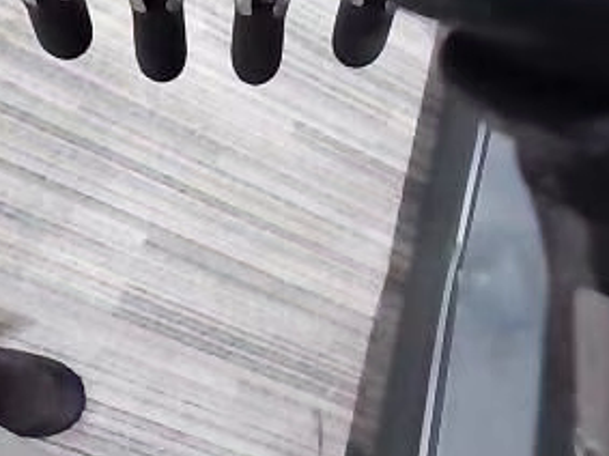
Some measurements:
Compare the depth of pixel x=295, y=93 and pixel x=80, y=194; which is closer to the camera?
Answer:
pixel x=80, y=194
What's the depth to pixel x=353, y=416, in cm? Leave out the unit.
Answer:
67
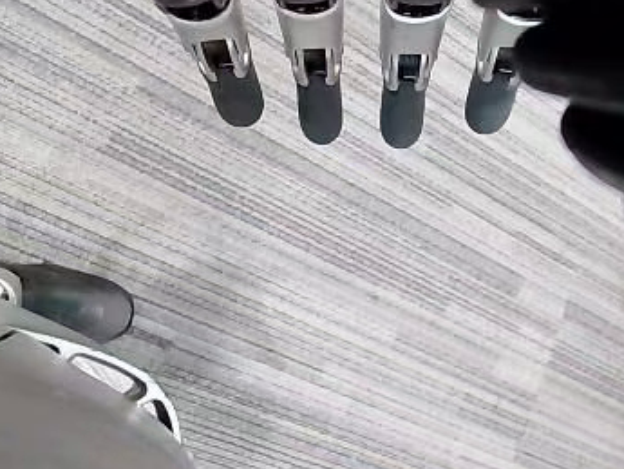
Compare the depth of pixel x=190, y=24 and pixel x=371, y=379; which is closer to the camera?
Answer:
pixel x=190, y=24
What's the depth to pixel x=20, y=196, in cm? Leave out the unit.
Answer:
54
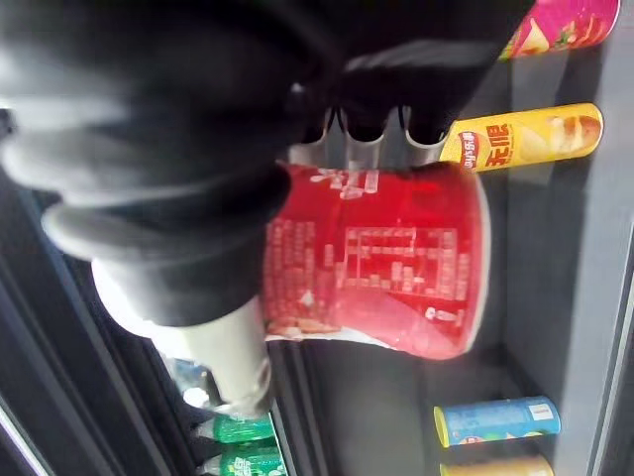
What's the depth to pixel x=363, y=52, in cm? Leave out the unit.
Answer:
6
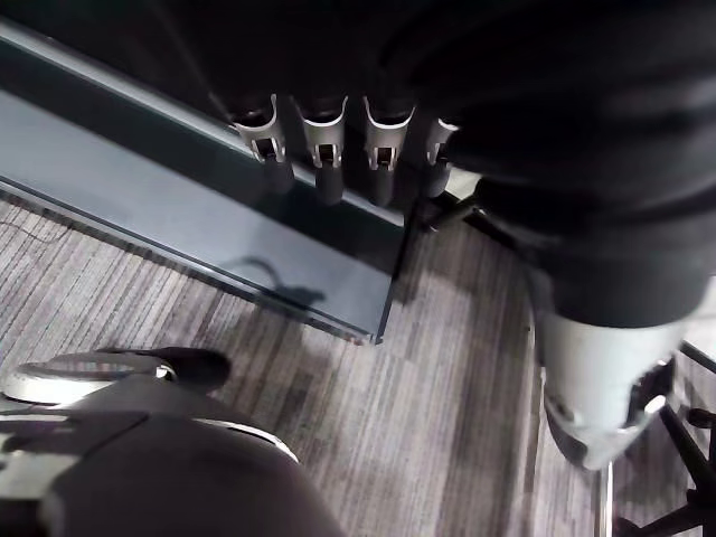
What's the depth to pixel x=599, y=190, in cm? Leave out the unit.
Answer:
6
